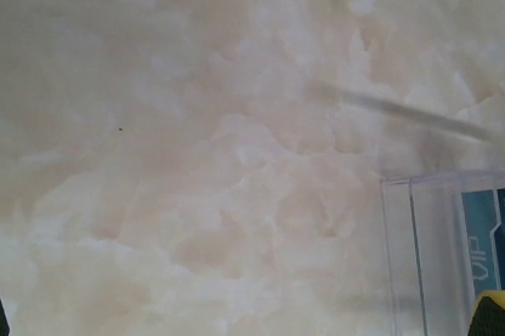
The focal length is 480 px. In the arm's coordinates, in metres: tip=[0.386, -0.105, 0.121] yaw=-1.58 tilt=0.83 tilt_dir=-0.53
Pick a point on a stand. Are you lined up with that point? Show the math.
Stand: pixel (440, 266)
Where the gripper would land if it went straight down: (101, 280)
Gap right in the picture ≈ 0.188 m
Gap up in the picture ≈ 0.005 m
Picture right, in the arm's axes = (cos(yaw), sin(yaw)) = (cos(-1.58), sin(-1.58)) = (-0.009, -1.000)
Picture up, in the arm's axes = (-sin(yaw), cos(yaw)) = (1.000, -0.009)
Move = gap right × picture right + gap up × picture up = 0.188 × (-0.009, -1.000) + 0.005 × (1.000, -0.009) = (0.003, -0.188) m
Goal = tip + move = (0.386, -0.105) + (0.003, -0.188) = (0.389, -0.293) m
Distance to move = √(0.003² + (-0.188)²) = 0.188 m
Lined up (within 0.02 m)? 0.188 ≥ 0.02, so no
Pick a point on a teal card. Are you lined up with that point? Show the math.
Teal card: pixel (494, 241)
Where the gripper would land if it went straight down: (101, 280)
Gap right in the picture ≈ 0.183 m
Gap up in the picture ≈ 0.018 m
Picture right, in the arm's axes = (cos(yaw), sin(yaw)) = (cos(-1.58), sin(-1.58)) = (-0.009, -1.000)
Picture up, in the arm's axes = (-sin(yaw), cos(yaw)) = (1.000, -0.009)
Move = gap right × picture right + gap up × picture up = 0.183 × (-0.009, -1.000) + 0.018 × (1.000, -0.009) = (0.016, -0.183) m
Goal = tip + move = (0.386, -0.105) + (0.016, -0.183) = (0.402, -0.288) m
Distance to move = √(0.016² + (-0.183)²) = 0.184 m
Lined up (within 0.02 m)? 0.184 ≥ 0.02, so no
